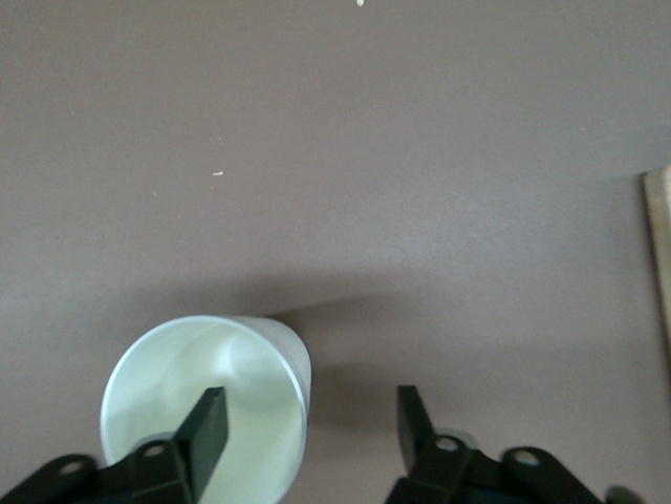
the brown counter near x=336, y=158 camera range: 8.9 inches
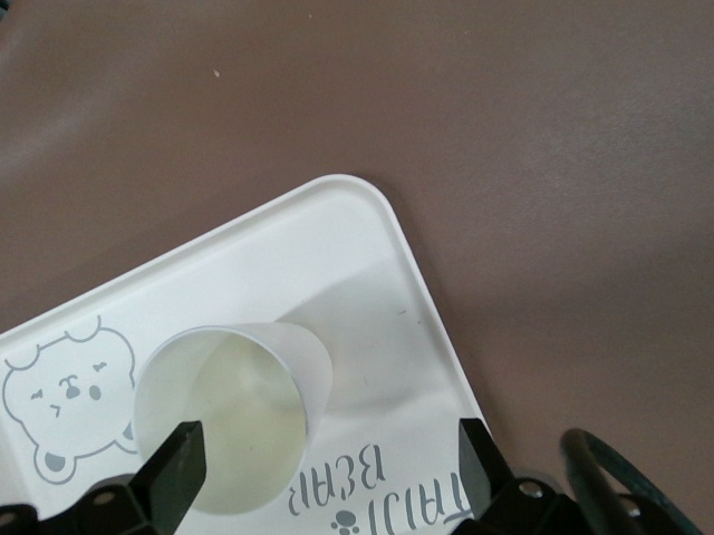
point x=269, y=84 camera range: 9.9 inches
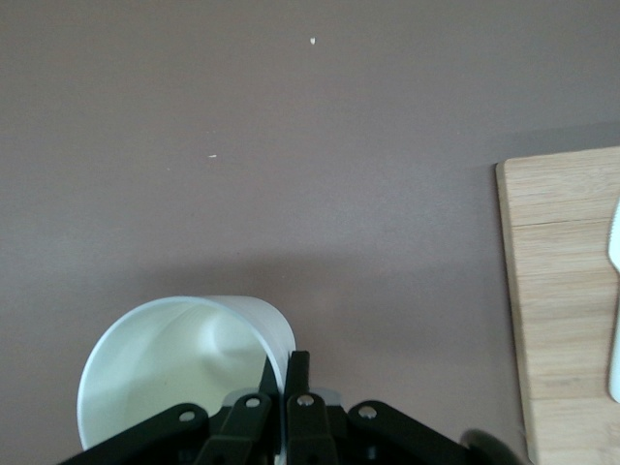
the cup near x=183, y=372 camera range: 7.6 inches
